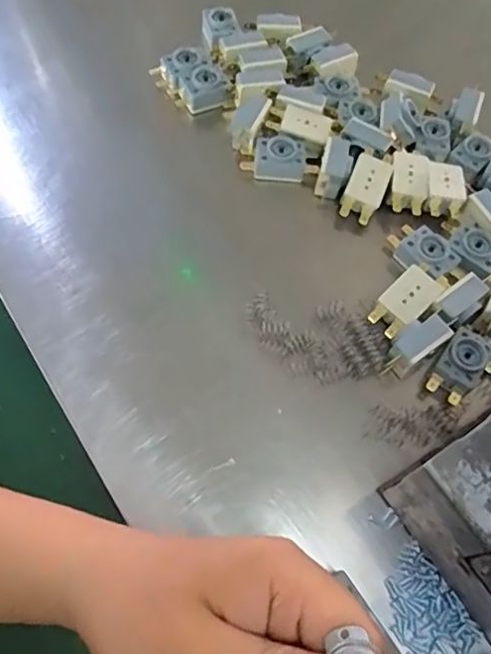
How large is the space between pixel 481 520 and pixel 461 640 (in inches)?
3.63

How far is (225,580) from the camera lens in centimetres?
20.8

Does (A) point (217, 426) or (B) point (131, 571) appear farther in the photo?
(A) point (217, 426)

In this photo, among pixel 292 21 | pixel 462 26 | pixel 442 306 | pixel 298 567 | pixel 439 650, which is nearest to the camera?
pixel 298 567

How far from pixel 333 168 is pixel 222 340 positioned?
0.150 m

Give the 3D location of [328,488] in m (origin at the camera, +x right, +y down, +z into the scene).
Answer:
(0.048, 0.094, 0.326)

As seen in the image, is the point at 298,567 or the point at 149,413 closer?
the point at 298,567

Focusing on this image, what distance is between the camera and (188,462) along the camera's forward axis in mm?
327

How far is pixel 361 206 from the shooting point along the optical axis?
407 millimetres

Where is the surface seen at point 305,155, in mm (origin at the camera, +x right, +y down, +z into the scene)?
(45, -130, 422)

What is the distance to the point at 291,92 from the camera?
44.0 centimetres

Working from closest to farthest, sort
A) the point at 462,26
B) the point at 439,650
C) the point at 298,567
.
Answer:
the point at 298,567 < the point at 439,650 < the point at 462,26

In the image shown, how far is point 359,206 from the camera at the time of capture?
1.343 feet

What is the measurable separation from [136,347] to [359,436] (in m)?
0.151

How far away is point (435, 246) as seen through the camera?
0.386 metres

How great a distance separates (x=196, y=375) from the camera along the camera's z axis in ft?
1.155

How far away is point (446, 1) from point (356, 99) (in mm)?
208

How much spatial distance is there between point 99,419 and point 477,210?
29.9 cm

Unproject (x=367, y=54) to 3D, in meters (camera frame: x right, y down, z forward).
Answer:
(0.107, -0.238, 0.487)

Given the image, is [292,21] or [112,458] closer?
[112,458]

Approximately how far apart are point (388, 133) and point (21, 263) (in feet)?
0.934

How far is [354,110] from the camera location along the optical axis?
1.464 ft

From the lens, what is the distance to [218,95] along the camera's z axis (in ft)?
1.483
